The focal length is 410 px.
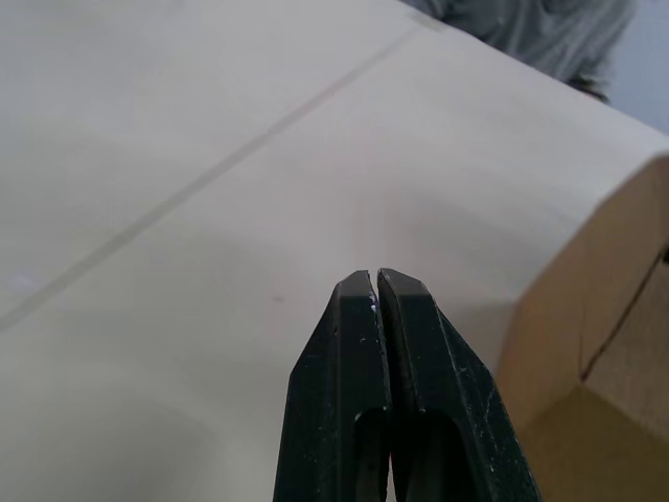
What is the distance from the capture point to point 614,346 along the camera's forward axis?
9.5cm

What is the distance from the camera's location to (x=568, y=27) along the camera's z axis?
826 millimetres

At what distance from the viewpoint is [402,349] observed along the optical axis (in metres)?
0.065

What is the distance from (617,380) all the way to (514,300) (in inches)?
4.85

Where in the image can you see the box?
[596, 344]

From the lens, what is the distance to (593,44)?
846mm

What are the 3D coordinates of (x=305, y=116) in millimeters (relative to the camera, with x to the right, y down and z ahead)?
(-20, -91, 282)

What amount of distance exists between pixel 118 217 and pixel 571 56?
37.88 inches

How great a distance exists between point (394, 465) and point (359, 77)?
335 mm

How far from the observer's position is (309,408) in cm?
6.0

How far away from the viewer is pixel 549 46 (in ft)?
2.736

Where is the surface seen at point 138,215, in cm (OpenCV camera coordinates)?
(-8.9, -1.5, 18.5)

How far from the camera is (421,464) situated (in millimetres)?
61

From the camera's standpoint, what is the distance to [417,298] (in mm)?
74

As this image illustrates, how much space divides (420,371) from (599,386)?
5.8cm
